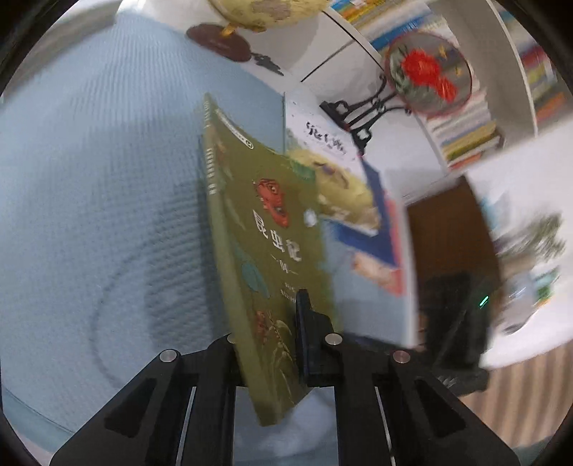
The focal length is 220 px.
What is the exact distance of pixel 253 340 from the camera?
80 millimetres

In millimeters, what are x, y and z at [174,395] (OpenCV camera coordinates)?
(-37, 53, 54)

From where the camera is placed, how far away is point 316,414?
0.562ft

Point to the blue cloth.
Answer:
(89, 179)

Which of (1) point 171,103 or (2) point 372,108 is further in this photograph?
(2) point 372,108

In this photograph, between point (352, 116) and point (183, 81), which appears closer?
point (183, 81)

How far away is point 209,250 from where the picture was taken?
0.524ft

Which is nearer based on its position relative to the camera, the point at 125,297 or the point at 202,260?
the point at 125,297

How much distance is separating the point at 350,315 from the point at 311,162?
0.668 feet

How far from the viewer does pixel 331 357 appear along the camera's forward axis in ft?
0.247

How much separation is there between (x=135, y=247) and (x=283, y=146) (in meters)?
0.212

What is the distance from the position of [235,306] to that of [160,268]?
0.077 metres

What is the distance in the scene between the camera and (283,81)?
36.4 centimetres

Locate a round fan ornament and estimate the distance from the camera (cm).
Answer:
(426,75), 29.3 cm

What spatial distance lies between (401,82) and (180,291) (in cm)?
53.0

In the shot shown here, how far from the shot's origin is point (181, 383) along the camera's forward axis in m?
0.061

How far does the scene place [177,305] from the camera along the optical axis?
0.132 meters

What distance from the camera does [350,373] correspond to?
2.39 inches

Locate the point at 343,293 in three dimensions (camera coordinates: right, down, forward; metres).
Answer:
(0.071, 0.063, 0.251)
